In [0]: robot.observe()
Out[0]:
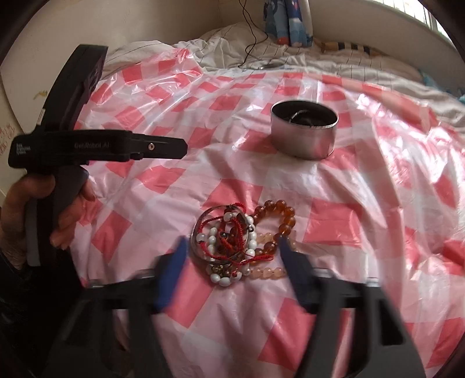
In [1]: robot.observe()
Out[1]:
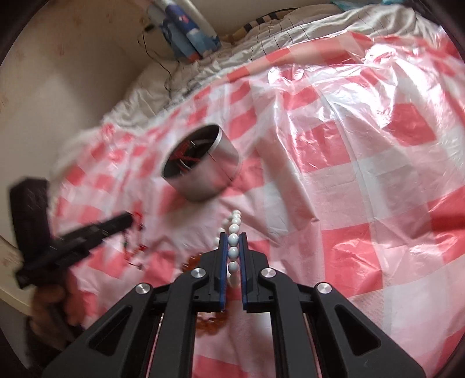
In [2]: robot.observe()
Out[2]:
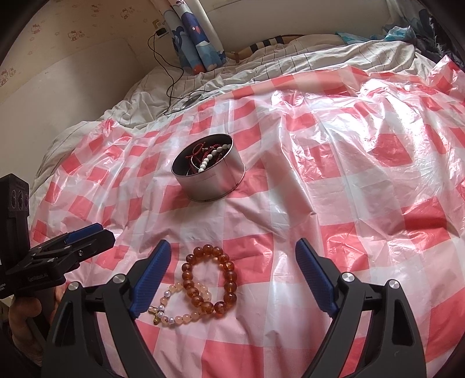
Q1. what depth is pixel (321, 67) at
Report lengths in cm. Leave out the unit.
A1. 43

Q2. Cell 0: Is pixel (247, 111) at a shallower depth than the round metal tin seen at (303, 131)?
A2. No

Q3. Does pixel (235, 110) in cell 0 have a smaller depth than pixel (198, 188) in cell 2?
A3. No

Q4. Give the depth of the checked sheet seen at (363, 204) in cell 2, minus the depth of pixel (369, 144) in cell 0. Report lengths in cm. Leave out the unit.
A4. -4

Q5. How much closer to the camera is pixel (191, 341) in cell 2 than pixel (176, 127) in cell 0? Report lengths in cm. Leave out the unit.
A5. 22

